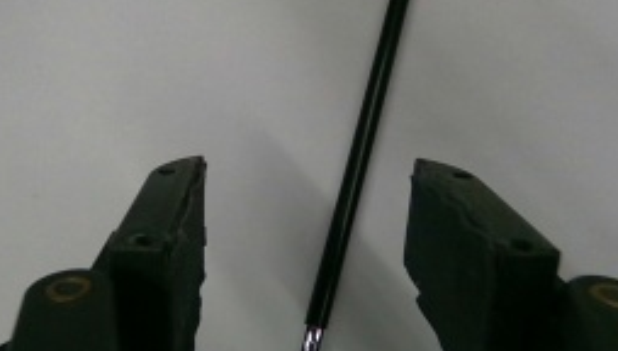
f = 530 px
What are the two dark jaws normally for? They are normally used to grip and hold objects.
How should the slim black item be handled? Hold it gently around its black shaft and avoid bending it.
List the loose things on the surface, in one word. Rod
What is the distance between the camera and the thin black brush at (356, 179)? 5.6 inches.
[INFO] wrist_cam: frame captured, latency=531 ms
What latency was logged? The logged latency was 531 ms.
